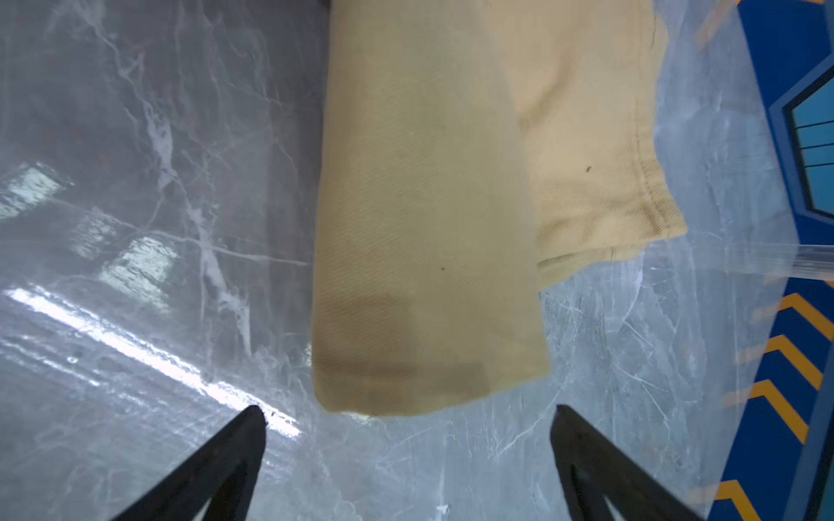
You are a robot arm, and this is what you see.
How far must the arm move sideways so the gripper is aligned with the cloth at 551,94 in inches? Format: JSON Positive means right.
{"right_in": 3.7}
Could you estimate how far the cloth at 551,94 is from the camera in inches? Format: JSON
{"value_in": 7.7}
Based on the wrist camera, what up or down move of the end effector aligns it with the cloth at 551,94 in inches? Format: JSON Positive means up.
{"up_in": 3.5}
